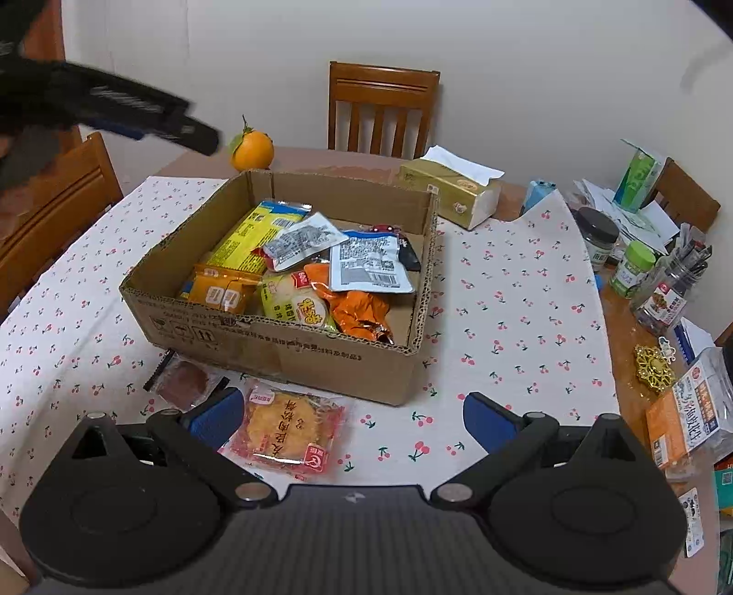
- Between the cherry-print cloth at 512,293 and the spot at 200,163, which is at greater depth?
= spot at 200,163
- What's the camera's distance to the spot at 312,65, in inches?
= 39.9
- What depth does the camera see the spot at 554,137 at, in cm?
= 98.8
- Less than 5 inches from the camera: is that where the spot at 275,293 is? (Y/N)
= N
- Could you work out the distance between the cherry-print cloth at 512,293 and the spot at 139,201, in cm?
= 60.5
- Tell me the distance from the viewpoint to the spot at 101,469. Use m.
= 0.051
